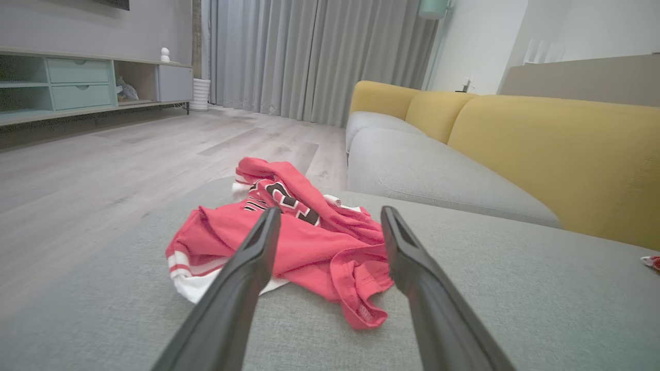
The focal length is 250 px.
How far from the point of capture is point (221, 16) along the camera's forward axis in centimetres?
324.7

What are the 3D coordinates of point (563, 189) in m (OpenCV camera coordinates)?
(0.718, -0.022, 0.752)

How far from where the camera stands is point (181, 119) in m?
2.479

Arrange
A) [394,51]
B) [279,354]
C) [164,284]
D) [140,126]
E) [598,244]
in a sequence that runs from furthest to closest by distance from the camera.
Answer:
[394,51] → [140,126] → [598,244] → [164,284] → [279,354]

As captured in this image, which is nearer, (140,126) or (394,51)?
(140,126)

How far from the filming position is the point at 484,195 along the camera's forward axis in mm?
703

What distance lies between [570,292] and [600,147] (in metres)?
0.652

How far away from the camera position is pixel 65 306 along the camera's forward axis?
0.202 metres

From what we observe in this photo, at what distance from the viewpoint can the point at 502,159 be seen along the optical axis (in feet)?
3.517

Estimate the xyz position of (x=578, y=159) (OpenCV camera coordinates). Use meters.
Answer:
(0.743, -0.113, 0.726)

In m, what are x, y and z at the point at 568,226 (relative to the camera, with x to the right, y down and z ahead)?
(0.697, 0.087, 0.712)

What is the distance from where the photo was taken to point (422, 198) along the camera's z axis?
667 mm

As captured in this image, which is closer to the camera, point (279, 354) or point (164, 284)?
point (279, 354)

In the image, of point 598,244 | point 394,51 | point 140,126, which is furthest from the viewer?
point 394,51

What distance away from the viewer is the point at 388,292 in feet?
0.823

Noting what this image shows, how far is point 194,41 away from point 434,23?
296.5 cm

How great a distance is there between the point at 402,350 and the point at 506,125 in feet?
4.036

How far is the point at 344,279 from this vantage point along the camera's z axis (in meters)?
0.231

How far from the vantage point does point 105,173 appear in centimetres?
120.9

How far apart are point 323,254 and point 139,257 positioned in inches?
7.76

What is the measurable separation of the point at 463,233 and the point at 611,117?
2.317 ft

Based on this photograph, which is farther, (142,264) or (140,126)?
(140,126)

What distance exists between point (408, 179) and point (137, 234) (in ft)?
2.053
